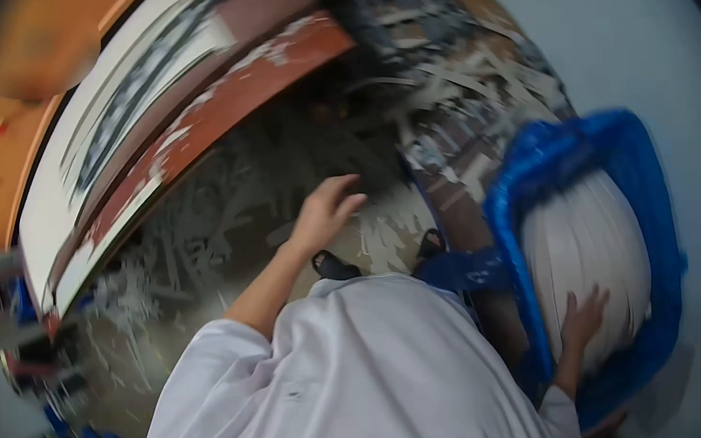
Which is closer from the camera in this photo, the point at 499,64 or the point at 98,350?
the point at 499,64

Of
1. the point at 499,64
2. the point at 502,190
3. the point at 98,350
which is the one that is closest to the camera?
the point at 502,190

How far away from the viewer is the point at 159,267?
5.345 feet

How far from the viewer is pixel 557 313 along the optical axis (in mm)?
484

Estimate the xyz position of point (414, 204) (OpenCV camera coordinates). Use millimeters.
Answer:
(290, -69, 1307)

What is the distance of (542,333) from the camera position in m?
0.427

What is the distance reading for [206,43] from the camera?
0.409 m

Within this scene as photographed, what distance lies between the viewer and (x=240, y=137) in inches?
54.71

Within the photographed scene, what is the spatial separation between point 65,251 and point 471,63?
131.9 centimetres

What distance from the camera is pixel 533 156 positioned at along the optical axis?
16.47 inches

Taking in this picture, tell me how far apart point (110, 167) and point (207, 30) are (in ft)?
1.163

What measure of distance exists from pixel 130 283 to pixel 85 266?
1.557 meters

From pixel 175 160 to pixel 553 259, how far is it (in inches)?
30.92

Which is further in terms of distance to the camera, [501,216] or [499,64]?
[499,64]

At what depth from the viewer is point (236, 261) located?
153.6 cm

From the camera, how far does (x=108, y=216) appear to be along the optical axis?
515 mm

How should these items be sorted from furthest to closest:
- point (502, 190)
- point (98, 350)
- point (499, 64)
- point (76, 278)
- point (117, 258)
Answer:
point (98, 350), point (117, 258), point (499, 64), point (76, 278), point (502, 190)

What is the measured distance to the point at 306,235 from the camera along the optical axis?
0.424 m

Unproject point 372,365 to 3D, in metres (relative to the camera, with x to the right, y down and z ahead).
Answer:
(0.020, 0.120, 0.217)

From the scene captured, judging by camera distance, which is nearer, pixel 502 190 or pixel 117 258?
pixel 502 190

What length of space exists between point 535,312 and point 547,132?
13.40 inches

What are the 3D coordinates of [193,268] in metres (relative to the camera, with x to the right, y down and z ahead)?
(-0.957, 0.284, 1.571)

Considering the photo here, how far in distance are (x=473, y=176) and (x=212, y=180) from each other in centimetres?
129.1
